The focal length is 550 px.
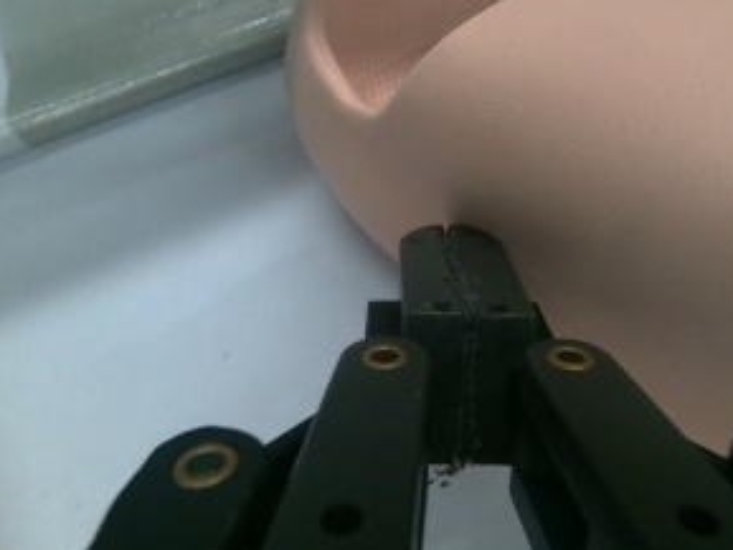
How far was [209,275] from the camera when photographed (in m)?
0.138

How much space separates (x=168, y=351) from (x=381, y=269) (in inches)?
2.10

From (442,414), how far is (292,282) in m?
0.064

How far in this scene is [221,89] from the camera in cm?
15.6

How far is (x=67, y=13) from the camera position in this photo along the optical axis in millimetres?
167

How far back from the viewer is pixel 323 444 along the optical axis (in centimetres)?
6.1

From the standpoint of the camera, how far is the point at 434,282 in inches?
3.46

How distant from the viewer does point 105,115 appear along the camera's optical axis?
154 mm

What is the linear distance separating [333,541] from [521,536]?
0.262ft

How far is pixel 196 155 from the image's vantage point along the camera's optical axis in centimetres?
15.0

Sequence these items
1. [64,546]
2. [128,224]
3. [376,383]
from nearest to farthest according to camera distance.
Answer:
[376,383], [64,546], [128,224]

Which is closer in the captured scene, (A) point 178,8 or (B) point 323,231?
(B) point 323,231

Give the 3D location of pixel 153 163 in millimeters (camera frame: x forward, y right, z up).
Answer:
(150, -56, 29)

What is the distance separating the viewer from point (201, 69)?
0.154 meters

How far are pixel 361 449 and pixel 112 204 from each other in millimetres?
114

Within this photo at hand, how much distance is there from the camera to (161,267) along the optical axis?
14.0 cm

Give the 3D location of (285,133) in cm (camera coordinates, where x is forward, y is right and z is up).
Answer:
(15.1, -2.2, 3.8)

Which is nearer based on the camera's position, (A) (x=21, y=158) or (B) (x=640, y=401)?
(B) (x=640, y=401)

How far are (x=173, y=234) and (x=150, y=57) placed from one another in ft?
0.170

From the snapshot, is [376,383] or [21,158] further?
[21,158]

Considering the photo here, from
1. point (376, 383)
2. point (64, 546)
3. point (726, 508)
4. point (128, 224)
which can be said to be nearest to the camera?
point (726, 508)

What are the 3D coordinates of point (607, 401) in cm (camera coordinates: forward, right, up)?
(6.5, 3.0, -1.6)

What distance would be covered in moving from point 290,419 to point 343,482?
7.2 cm
